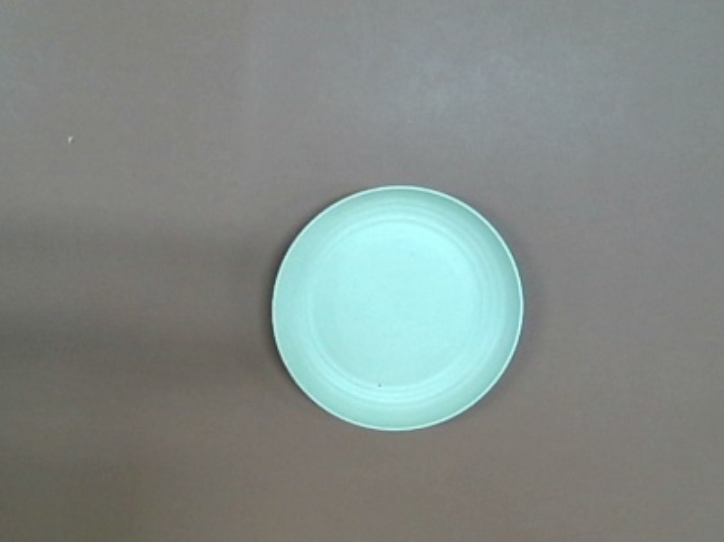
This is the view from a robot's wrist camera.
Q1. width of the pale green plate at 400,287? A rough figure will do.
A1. 23 cm

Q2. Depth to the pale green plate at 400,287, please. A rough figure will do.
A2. 64 cm

